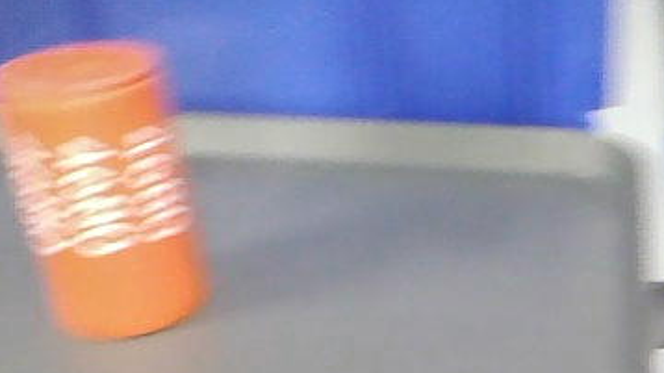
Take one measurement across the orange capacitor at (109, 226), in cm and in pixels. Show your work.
True span ≈ 9.0 cm
Opposite edges: (64, 44), (136, 334)
Span in the image = sqrt((136 - 64)^2 + (334 - 44)^2) = 299 px
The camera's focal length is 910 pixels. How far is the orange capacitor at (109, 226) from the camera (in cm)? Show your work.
Distance from the camera = focal length * true span / span in the image = 910 * 9.0 / 299 = 27.4 cm
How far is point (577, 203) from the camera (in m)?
0.353
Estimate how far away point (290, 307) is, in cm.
30.0
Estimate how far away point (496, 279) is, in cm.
31.0
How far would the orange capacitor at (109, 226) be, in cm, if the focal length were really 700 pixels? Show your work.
Distance from the camera = focal length * true span / span in the image = 700 * 9.0 / 299 = 21.1 cm
